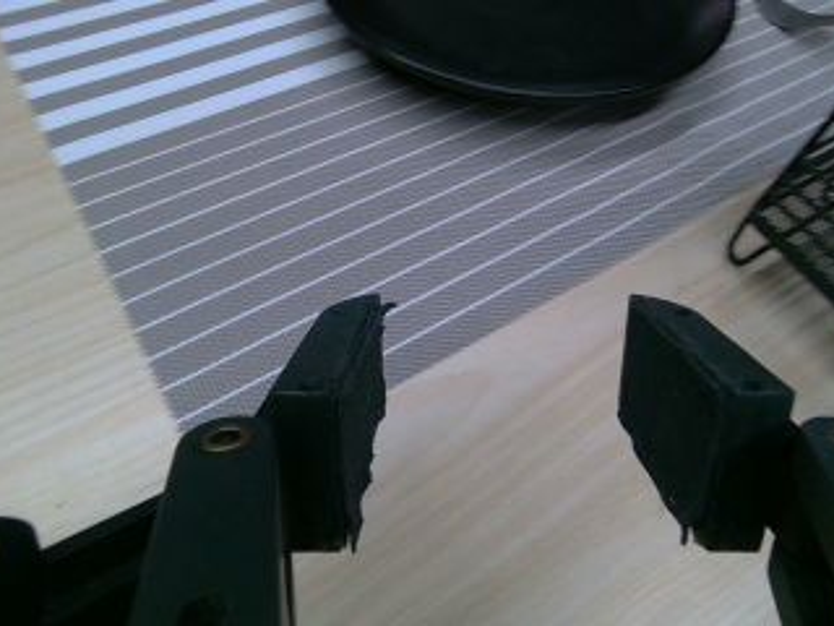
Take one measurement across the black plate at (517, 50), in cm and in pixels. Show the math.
True size ≈ 14.9 cm
Opposite edges: (373, 52), (712, 52)
Size in the image = 712 - 373 = 339 px
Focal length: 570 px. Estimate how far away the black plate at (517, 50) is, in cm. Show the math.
Depth = focal length * true size / size in the image = 570 * 14.9 / 339 = 25.1 cm
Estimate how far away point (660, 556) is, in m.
0.17
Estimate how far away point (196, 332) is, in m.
0.19
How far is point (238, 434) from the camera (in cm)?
7.0
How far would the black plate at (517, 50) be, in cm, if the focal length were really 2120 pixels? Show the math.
Depth = focal length * true size / size in the image = 2120 * 14.9 / 339 = 93.2 cm
